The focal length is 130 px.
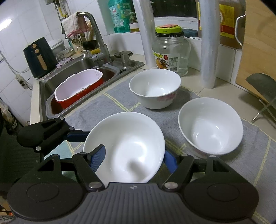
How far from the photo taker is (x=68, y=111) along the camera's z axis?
0.34 m

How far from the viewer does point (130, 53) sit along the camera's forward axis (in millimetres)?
563

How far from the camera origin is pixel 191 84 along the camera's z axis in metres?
0.32

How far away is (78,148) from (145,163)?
6.08 inches

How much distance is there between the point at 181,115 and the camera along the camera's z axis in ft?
0.62

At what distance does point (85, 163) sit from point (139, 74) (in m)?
0.25

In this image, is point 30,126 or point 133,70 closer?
point 30,126

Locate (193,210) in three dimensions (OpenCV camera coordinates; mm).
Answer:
(24, 37, 37)

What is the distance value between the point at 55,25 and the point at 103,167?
176.1 cm

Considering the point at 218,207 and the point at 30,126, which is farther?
the point at 30,126

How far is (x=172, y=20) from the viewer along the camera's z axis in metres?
0.40

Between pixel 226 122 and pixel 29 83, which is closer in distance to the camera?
pixel 226 122

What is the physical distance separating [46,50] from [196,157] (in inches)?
42.65

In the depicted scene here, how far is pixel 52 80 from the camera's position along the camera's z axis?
0.73 meters

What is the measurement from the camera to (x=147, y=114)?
0.27 m

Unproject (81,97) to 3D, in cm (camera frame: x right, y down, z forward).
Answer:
(-16.7, -6.8, 39.0)

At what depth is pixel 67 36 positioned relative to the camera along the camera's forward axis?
0.46m
